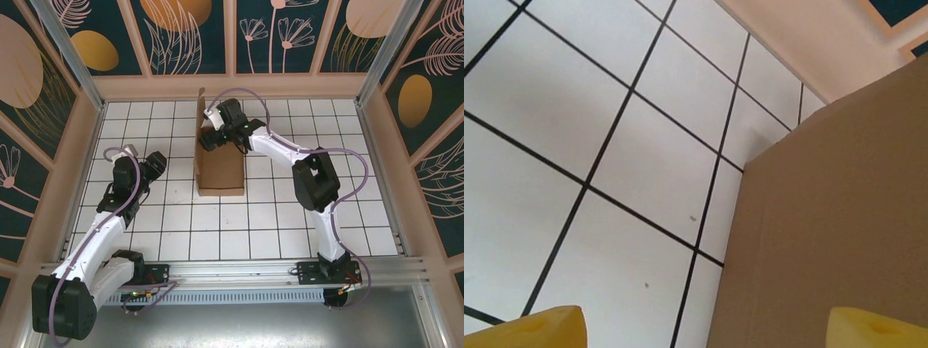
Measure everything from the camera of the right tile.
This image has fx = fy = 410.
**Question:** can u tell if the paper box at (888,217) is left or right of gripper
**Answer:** right

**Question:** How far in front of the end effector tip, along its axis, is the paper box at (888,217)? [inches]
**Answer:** about 5.1 inches

